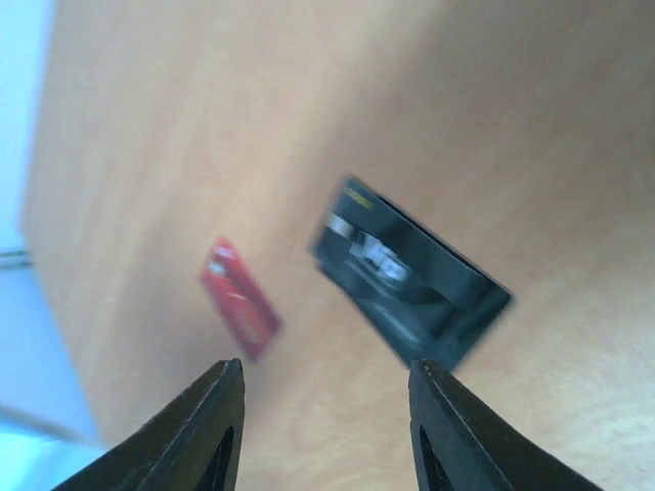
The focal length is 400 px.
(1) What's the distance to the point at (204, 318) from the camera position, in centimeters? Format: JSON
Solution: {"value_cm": 33.0}
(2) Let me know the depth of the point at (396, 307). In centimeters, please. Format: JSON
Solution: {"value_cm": 21.1}
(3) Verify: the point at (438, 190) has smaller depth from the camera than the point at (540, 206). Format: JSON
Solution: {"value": false}
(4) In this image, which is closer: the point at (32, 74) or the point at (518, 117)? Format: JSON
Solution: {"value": "point at (518, 117)"}
